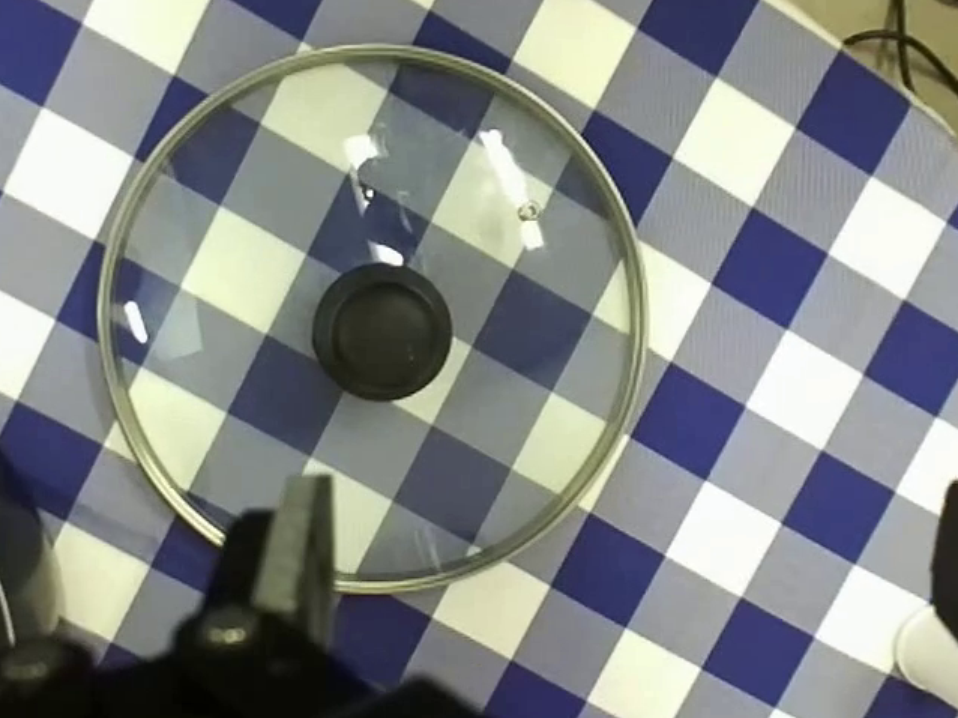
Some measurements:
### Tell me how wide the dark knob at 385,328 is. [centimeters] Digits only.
5.9

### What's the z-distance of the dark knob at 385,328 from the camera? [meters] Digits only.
0.461

